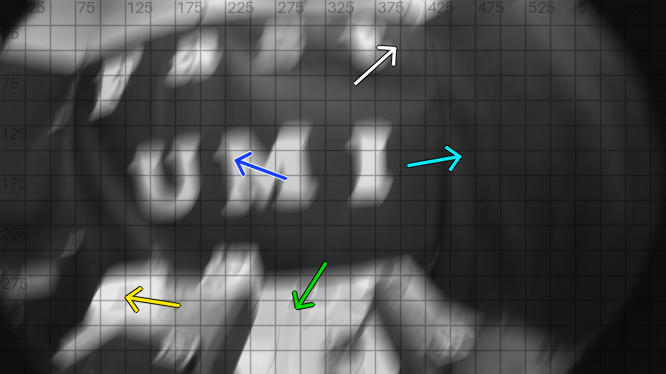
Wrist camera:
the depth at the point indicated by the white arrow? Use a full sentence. Looking through the camera, the point indicated by the white arrow is about 975 millimeters away.
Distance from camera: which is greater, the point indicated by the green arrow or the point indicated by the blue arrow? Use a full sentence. From the camera's viewpoint, the farther of the point indicated by the green arrow and the point indicated by the blue arrow is the point indicated by the blue arrow.
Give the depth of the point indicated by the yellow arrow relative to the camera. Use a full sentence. The point indicated by the yellow arrow has a depth from the camera of 376 millimeters.
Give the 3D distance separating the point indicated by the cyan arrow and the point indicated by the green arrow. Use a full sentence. The distance of the point indicated by the cyan arrow from the point indicated by the green arrow is about 969 millimeters.
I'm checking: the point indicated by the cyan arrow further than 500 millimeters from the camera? Yep
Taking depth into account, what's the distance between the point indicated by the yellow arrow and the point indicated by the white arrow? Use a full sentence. A string stretched from the point indicated by the yellow arrow to the point indicated by the white arrow would measure 1553 millimeters.
